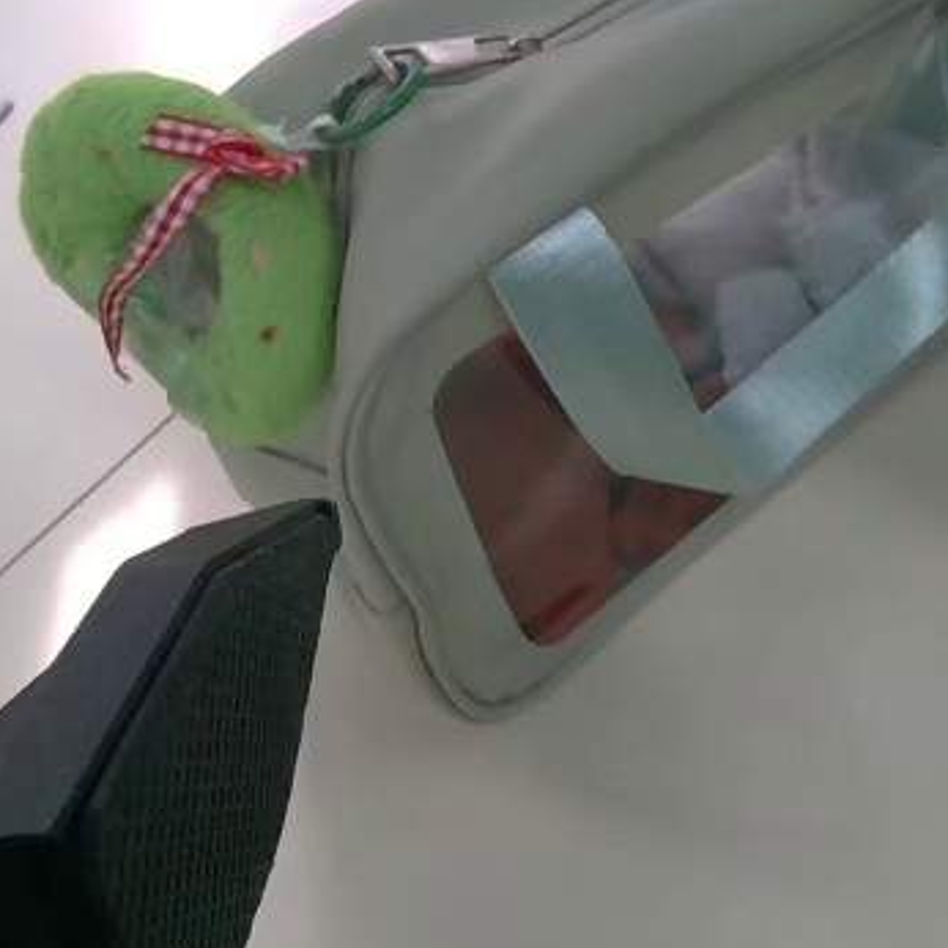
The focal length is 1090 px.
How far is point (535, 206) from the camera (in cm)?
19.2
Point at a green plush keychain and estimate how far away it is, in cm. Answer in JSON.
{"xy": [171, 217], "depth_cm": 19.5}
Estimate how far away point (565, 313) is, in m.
0.206
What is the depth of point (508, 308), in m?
0.200
